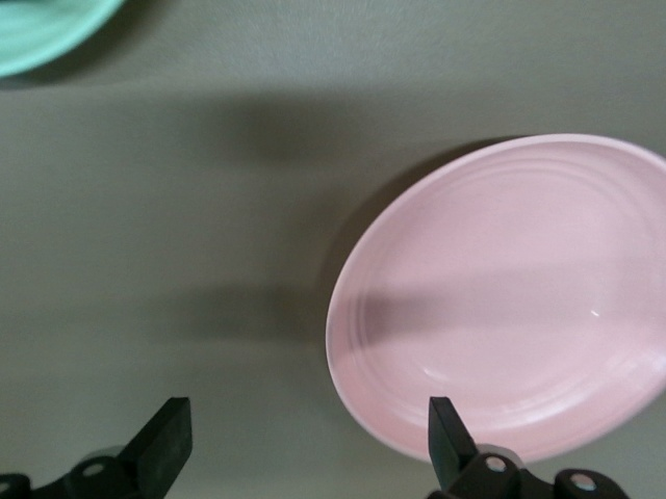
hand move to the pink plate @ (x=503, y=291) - 9.8 cm right / 3.8 cm up / 5.0 cm forward.
